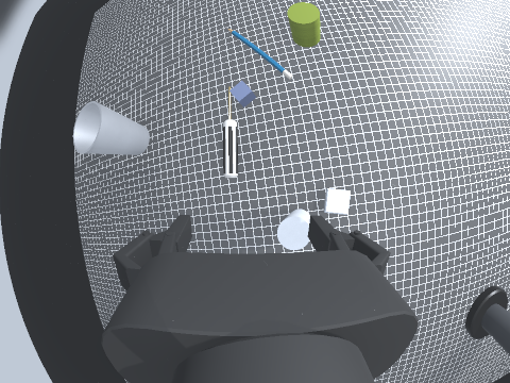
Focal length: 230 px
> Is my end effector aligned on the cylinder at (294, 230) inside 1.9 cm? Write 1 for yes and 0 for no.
0
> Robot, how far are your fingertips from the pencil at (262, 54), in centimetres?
25.3 cm away.
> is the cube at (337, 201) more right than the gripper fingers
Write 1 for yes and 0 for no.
1
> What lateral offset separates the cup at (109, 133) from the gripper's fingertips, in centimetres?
18.0 cm to the left, roughly.
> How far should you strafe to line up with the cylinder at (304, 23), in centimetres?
It comes to 7.2 cm to the right.
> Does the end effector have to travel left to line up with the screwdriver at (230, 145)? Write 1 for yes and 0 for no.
1
